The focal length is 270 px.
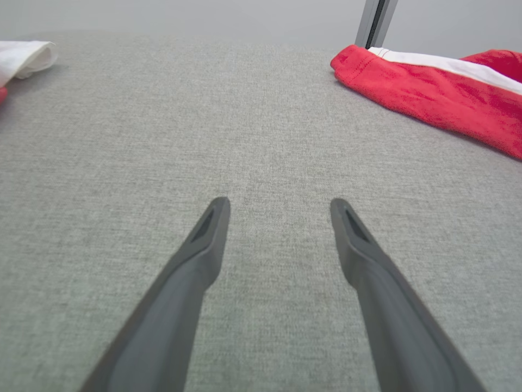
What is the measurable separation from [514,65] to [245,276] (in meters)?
0.29

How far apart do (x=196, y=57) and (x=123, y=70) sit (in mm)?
71

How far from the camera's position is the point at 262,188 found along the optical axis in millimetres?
153

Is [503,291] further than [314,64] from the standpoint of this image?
No

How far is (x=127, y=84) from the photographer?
0.23m

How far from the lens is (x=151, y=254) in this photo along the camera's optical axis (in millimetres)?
129

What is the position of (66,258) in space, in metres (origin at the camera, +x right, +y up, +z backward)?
(-0.087, -0.028, -0.128)

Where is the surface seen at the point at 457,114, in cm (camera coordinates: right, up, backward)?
(15.2, 6.2, -18.6)

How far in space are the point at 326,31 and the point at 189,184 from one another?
59.7 cm

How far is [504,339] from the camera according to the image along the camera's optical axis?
10.5 centimetres

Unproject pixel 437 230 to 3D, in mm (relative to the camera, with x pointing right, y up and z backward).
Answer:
(97, -19, -137)

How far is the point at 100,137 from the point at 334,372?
186 mm

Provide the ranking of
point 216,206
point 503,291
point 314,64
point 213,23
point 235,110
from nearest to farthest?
point 216,206 < point 503,291 < point 235,110 < point 314,64 < point 213,23

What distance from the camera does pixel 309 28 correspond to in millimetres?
581

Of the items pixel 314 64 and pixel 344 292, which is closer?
pixel 344 292

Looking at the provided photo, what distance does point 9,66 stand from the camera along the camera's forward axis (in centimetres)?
20.2

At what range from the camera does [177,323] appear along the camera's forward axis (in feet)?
0.21

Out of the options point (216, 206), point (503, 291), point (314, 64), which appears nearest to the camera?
point (216, 206)

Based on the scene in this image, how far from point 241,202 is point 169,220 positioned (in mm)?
37

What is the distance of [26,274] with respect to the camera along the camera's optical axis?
0.404ft

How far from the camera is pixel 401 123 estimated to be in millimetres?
199

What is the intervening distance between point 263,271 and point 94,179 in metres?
0.11

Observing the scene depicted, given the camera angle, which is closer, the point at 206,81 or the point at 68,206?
the point at 68,206
